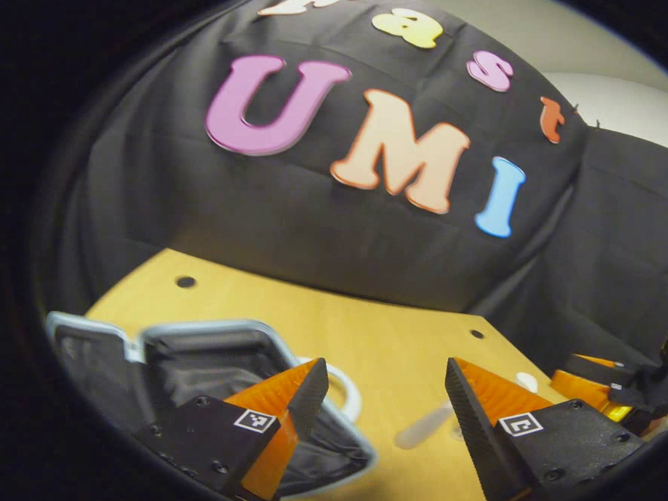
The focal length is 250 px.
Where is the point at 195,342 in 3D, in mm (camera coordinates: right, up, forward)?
(-215, -144, 291)

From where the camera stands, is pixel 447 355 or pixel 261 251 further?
pixel 261 251

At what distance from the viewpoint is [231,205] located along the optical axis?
1.855 feet

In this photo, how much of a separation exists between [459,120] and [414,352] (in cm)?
71.2

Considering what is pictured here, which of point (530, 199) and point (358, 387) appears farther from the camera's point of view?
point (530, 199)

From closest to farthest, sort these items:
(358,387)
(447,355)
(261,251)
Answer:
(358,387), (447,355), (261,251)

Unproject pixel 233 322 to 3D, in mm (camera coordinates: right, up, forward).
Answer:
(-163, -122, 343)

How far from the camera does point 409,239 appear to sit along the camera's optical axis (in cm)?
63.1

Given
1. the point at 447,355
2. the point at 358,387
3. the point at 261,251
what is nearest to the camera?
the point at 358,387

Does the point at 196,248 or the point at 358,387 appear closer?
the point at 358,387

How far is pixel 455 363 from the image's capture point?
0.112 metres

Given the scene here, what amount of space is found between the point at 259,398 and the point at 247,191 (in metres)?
0.552

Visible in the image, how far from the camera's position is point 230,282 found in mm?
568

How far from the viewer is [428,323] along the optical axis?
24.77 inches

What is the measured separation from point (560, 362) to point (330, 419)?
78.3 cm

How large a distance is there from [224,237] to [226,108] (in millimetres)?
376

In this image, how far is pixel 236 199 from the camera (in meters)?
0.560

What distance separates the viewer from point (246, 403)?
0.268 feet

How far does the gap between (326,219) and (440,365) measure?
0.478 meters

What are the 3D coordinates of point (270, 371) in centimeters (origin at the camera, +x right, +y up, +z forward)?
(-10.6, -20.1, 31.6)

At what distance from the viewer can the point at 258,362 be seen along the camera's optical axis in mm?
329

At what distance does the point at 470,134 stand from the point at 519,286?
2.161 ft

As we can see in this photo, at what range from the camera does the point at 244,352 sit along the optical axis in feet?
1.102
